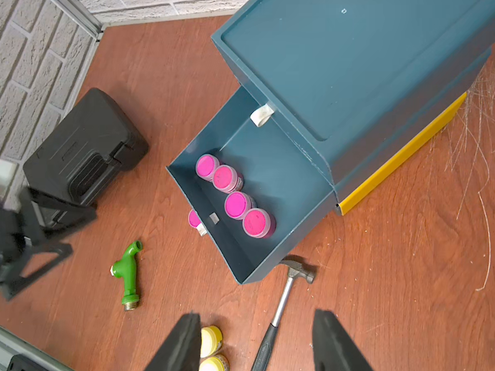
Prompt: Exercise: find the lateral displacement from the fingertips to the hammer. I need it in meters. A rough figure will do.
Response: Right 0.05 m

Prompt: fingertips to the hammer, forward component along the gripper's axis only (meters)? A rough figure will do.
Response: 0.23 m

